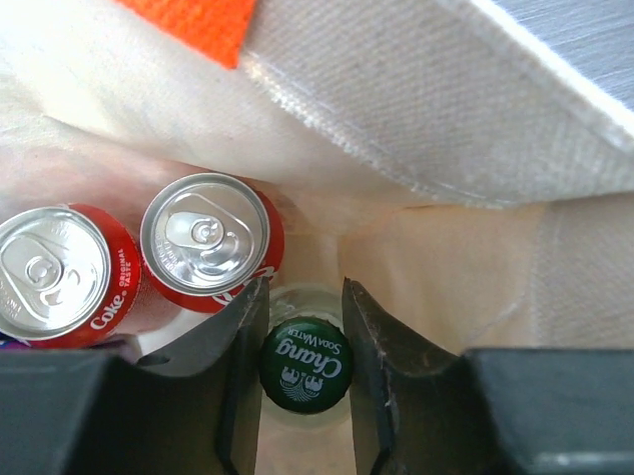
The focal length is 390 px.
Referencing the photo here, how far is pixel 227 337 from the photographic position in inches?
3.50

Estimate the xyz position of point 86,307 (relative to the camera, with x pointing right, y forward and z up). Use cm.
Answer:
(-9.3, 15.5, -2.8)

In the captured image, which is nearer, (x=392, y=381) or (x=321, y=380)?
(x=392, y=381)

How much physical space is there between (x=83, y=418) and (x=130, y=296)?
14.6cm

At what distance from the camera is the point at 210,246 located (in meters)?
0.17

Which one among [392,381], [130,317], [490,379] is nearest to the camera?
[490,379]

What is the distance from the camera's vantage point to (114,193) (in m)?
0.19

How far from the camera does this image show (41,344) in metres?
0.15

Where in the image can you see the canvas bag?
[468,86]

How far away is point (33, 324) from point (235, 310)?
3.93 inches

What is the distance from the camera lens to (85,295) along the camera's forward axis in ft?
0.51

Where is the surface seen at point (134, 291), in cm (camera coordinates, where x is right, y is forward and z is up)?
(-8.0, 17.0, -2.4)

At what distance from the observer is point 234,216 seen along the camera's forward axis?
0.554ft

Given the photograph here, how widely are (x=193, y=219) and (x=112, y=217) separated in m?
0.04

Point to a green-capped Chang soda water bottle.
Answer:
(302, 365)

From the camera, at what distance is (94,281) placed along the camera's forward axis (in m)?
0.16

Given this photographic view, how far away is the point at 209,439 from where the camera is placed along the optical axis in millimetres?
65

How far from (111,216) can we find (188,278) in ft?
0.17

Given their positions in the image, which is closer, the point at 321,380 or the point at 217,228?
the point at 321,380
